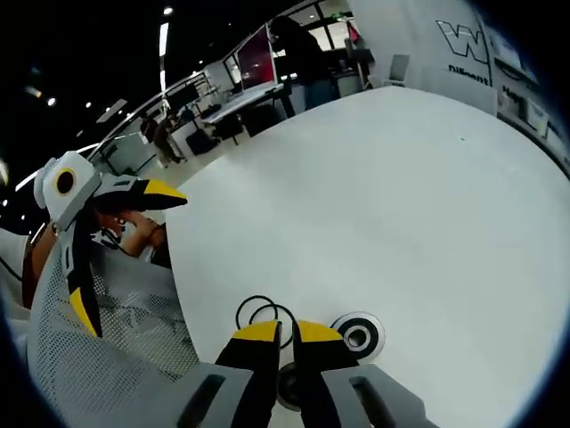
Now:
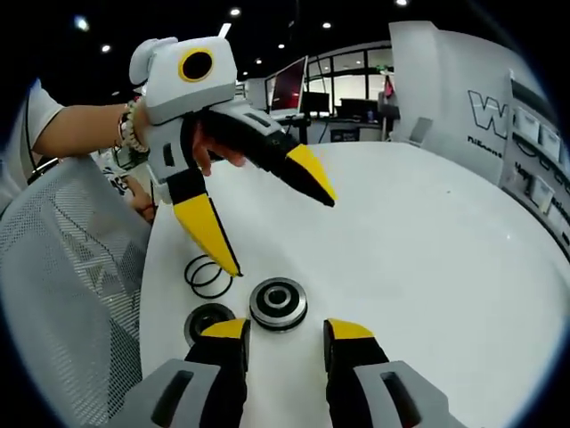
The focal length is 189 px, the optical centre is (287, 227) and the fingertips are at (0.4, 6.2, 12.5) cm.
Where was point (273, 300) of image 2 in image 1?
[355, 342]
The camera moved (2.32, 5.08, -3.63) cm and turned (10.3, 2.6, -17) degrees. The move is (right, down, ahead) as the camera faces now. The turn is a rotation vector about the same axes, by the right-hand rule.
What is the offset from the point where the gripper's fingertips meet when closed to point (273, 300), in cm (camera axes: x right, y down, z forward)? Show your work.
In image 1: (355, 342)
Lens distortion: too large to triangulate
Depth by eye ≈ 13.1 cm
Right of the camera ≈ -1.0 cm
Down from the camera ≈ 5.3 cm
Offset = (right, down, depth) − fingertips = (-1.0, 5.3, 13.1) − (0.4, 6.2, 12.5) = (-1.4, -0.9, 0.6) cm
Between the fingers? maybe
